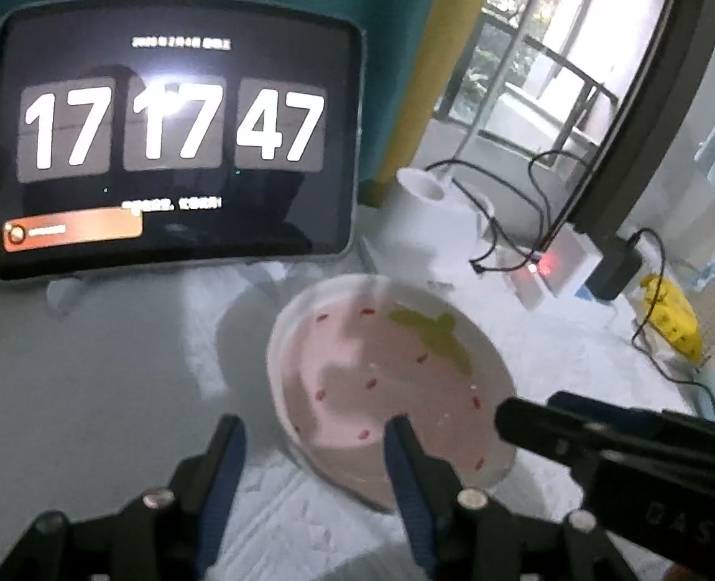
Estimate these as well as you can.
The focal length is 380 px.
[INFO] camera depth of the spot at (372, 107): 0.267 m
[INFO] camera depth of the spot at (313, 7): 0.206 m
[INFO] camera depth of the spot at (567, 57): 1.625 m
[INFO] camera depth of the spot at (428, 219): 0.270 m
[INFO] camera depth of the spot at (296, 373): 0.171 m
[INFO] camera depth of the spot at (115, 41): 0.151 m
